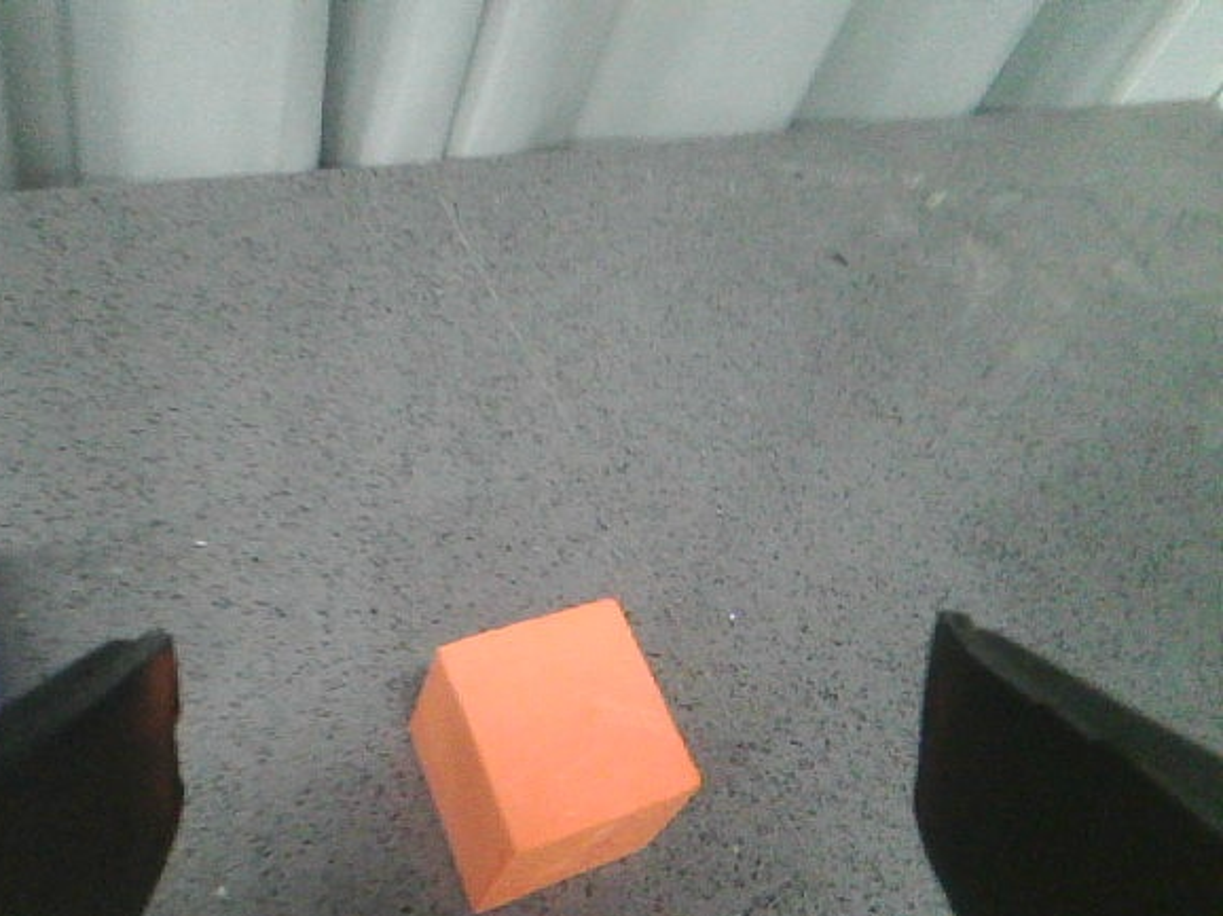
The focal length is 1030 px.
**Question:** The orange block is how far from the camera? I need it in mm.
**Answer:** 283

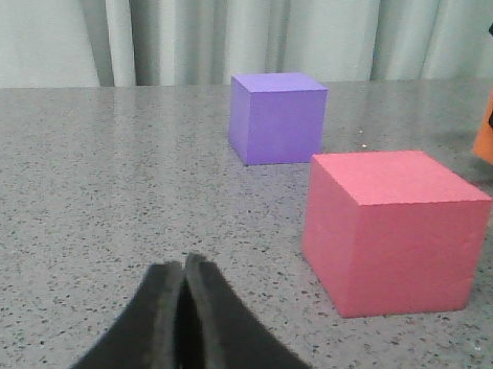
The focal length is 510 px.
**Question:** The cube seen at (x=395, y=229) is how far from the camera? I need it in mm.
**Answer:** 222

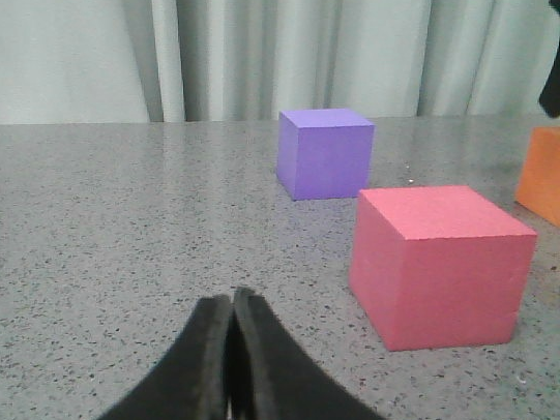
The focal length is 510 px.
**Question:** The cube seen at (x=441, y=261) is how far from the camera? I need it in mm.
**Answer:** 221

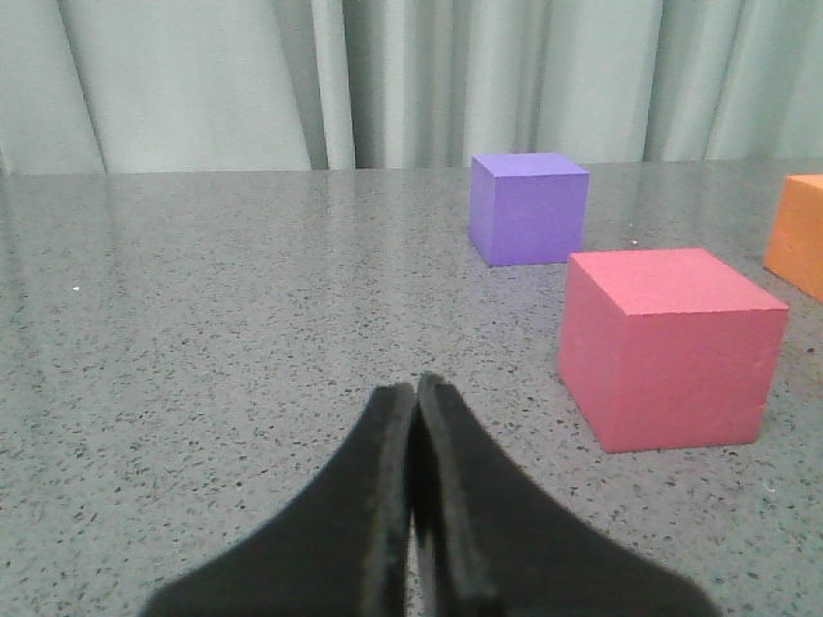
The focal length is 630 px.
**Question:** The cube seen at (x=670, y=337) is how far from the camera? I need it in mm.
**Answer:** 222

